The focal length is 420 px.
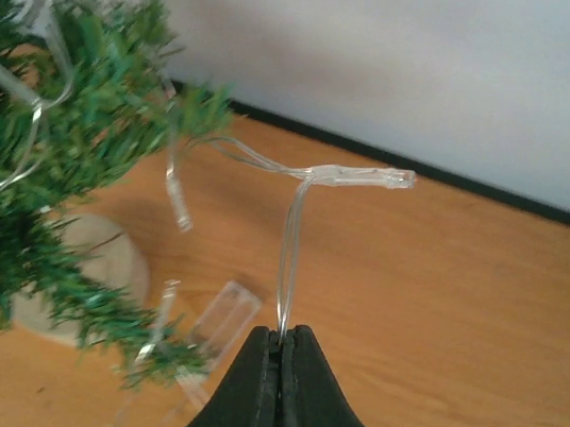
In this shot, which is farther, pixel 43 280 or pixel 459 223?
pixel 459 223

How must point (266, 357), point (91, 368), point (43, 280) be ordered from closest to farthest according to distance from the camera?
point (266, 357) → point (43, 280) → point (91, 368)

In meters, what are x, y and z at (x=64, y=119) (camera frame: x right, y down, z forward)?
(-0.074, -0.032, 0.137)

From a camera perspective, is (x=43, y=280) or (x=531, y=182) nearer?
(x=43, y=280)

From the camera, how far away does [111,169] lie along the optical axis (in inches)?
7.16

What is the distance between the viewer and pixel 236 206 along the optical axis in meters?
0.389

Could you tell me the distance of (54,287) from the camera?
206 millimetres

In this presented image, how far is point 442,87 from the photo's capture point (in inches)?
13.58

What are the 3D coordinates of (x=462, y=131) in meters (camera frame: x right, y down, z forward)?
(0.162, -0.076, 0.381)

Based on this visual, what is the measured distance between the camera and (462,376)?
1.096 feet

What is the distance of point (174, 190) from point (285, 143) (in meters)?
0.120

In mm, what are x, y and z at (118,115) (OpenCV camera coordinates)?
(-58, -34, 143)

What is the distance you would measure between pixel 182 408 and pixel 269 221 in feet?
0.552

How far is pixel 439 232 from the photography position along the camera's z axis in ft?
1.271

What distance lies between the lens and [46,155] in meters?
0.150

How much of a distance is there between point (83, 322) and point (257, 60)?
0.289 meters

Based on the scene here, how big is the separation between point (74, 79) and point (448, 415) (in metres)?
0.335

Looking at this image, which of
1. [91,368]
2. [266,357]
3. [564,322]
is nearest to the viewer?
[266,357]

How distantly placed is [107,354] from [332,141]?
0.286 meters

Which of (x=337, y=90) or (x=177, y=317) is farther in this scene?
(x=337, y=90)

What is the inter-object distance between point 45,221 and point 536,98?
35.3cm

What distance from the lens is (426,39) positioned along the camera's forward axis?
31.1cm

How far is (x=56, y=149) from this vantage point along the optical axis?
0.148 meters
